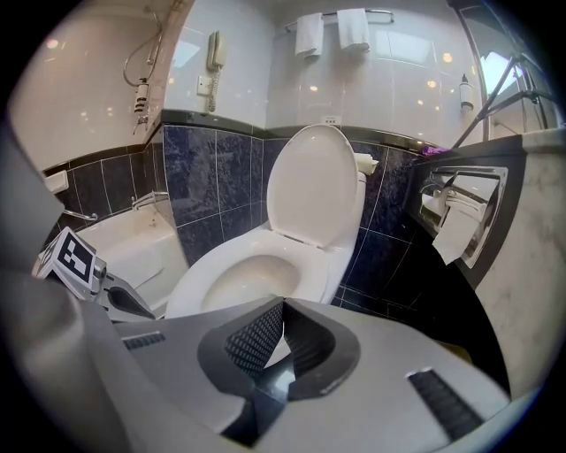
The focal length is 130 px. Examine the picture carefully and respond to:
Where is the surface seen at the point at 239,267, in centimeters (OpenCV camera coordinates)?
(-15.3, 12.2, 43.0)

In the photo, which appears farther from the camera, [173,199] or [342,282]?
[342,282]

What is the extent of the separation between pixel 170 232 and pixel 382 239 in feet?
3.348

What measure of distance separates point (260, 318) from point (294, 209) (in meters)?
0.465

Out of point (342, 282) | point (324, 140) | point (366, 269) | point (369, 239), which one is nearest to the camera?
point (324, 140)

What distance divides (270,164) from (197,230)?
57.1 cm

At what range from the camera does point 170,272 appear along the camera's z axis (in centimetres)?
52.1

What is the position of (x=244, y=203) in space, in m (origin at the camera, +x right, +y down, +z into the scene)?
(-0.247, -0.170, 0.797)

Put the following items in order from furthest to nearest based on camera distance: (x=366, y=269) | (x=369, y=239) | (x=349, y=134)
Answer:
(x=366, y=269), (x=369, y=239), (x=349, y=134)

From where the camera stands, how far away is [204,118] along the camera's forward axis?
41.0cm

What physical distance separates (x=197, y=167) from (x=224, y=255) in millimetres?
399

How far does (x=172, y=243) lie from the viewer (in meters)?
0.507

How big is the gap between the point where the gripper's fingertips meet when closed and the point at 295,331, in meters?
0.033

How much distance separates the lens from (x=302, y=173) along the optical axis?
0.482m

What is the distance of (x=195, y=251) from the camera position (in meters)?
0.595

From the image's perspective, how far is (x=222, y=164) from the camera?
1.892ft

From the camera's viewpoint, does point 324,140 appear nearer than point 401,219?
Yes

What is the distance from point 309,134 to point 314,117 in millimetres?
240

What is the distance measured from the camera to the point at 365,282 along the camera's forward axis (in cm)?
71.2

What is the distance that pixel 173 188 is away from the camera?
426 millimetres

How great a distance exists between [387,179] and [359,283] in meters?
0.613

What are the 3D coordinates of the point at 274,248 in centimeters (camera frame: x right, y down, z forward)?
(-3.6, 6.1, 48.0)

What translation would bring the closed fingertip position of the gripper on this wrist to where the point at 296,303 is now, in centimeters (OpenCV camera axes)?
(1.7, 0.3, -1.0)

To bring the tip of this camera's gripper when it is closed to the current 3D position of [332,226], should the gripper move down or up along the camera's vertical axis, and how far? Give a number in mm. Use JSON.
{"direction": "up", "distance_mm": 69}

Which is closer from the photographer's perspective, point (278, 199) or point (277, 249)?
point (277, 249)

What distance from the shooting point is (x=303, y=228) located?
0.506 meters

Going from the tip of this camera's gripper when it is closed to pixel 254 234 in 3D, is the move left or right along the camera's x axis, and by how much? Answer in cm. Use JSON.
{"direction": "left", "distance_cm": 11.4}
